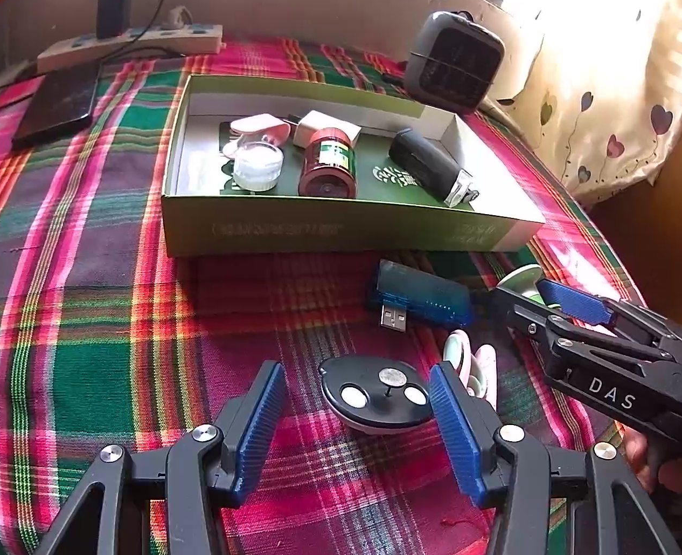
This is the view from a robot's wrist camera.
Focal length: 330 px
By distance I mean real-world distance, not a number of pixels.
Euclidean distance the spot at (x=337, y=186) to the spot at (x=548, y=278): 18.2 cm
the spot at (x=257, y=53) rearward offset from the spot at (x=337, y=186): 17.9 cm
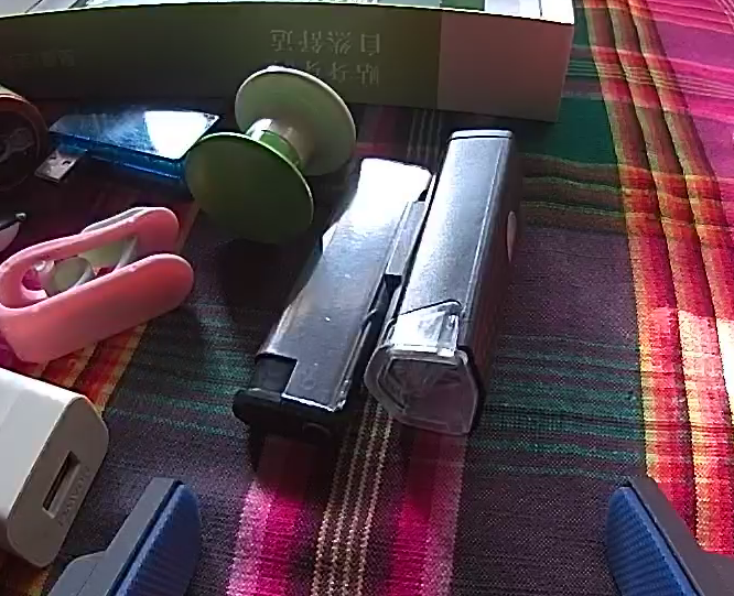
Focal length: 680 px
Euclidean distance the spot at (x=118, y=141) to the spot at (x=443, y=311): 11.0 cm
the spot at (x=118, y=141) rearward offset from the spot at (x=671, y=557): 9.0 cm
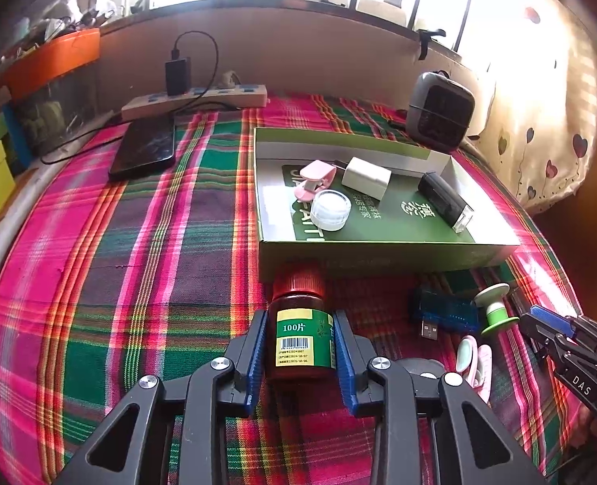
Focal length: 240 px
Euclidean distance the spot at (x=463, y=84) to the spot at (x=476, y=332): 62.4 cm
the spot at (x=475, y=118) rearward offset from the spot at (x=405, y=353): 33.2 cm
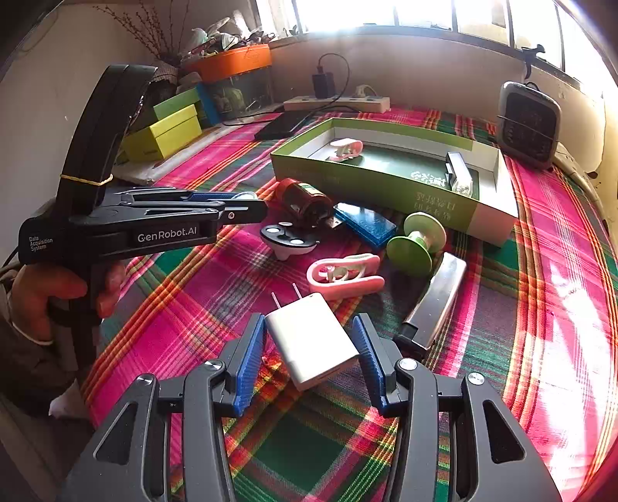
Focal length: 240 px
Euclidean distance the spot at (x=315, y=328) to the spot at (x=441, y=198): 13.8 cm
